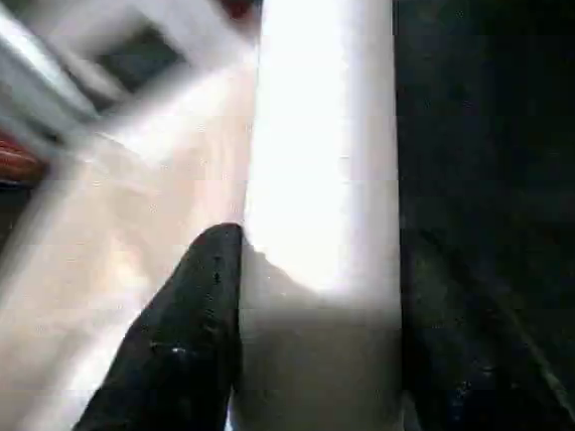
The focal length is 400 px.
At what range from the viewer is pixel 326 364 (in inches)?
2.96

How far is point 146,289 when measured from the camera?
347 millimetres

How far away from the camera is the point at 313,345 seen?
0.075 m

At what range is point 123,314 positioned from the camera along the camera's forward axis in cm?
33.6

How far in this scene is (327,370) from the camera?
0.075 metres

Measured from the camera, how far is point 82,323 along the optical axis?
0.352m

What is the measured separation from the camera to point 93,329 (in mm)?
340

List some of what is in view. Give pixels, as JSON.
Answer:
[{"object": "leg", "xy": [321, 172]}]
